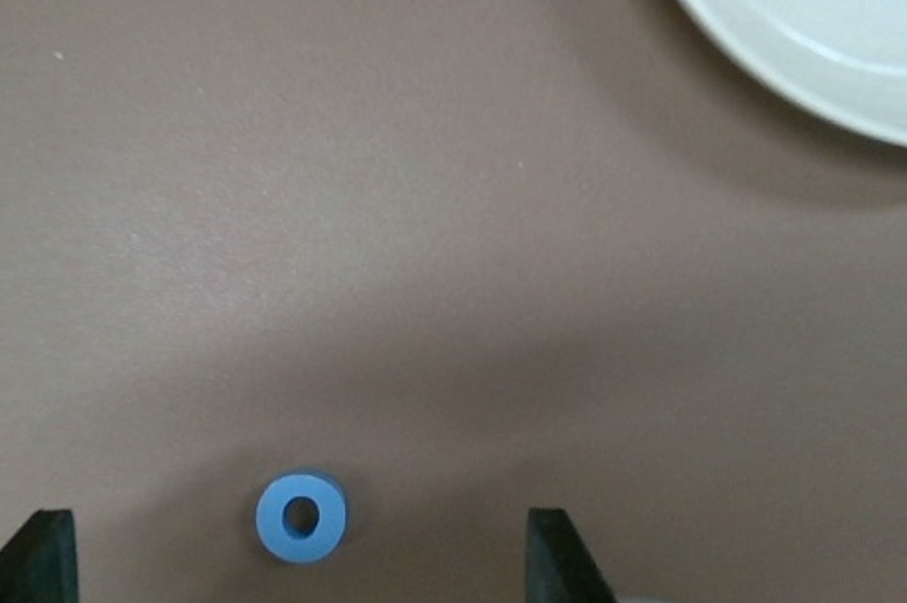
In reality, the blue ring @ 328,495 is 2.5 centimeters wide.
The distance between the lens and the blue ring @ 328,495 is 21.8 centimeters.
